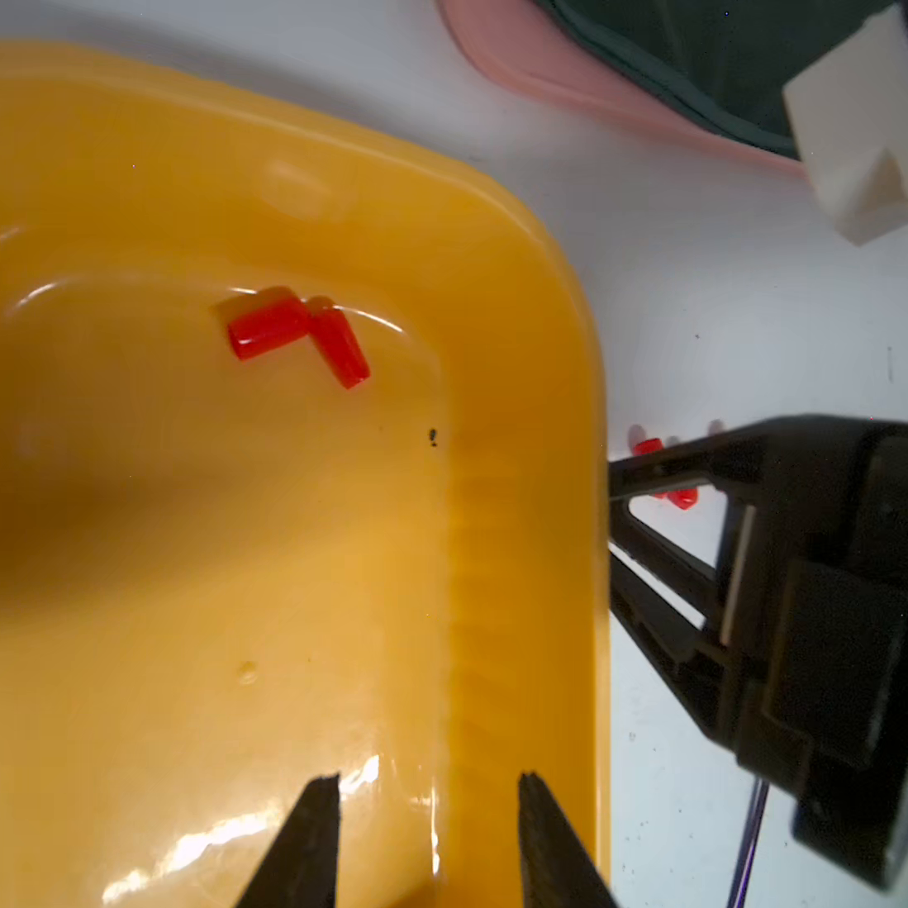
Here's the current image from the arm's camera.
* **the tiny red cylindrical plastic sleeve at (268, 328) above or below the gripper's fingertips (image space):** above
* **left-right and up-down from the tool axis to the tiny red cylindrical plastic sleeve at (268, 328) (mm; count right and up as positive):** [-47, 53]
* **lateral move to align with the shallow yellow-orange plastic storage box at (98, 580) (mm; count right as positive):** -88
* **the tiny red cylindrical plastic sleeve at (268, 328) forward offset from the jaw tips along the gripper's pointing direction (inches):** 4.1
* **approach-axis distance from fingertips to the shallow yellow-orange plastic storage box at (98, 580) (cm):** 5.9
